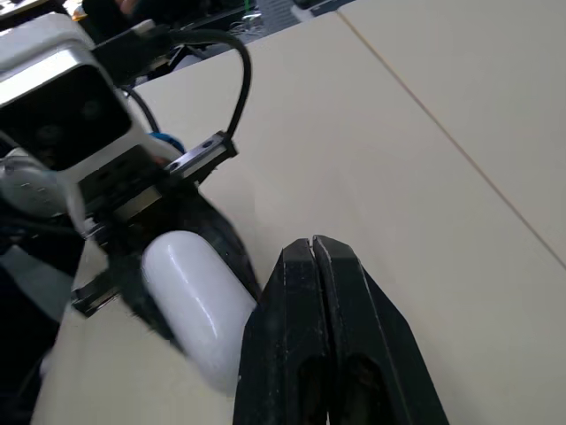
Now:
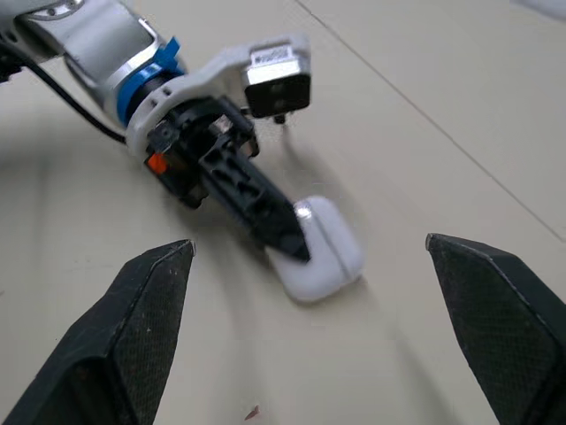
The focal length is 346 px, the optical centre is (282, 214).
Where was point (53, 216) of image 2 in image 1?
[132, 326]
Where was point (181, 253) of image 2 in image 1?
on the gripper
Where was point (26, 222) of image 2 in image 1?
[114, 333]
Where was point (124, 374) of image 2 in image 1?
on the gripper
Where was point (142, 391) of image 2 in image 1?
on the gripper
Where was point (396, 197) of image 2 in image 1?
[442, 295]
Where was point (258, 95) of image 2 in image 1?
moved
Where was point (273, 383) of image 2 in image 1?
out of view
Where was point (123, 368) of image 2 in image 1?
on the gripper
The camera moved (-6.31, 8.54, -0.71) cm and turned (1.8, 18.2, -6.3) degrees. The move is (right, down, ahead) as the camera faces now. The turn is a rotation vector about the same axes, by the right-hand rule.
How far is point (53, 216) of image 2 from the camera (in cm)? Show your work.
Same point in image 1: (132, 326)
Lens distortion: small
Corrected for the turn = (132, 326) rotated by (-1.8, -18.2, 6.3) degrees = (-45, 338)
Disparity in y = 338 − 216 = 122 px
Pixels from centre = 338 − 214 = 124 px
Depth = (focal length × move down − pixels from centre × move ahead) / disparity = (346 × 8.54 − 124 × (-0.71)) / 122 = (2954.84 − (-88.04)) / 122 = 3042.88 / 122 = 24.9 cm
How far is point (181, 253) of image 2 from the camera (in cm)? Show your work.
Same point in image 1: it moves with the camera, so can't triangulate
Estimated depth ≈ 9.4 cm
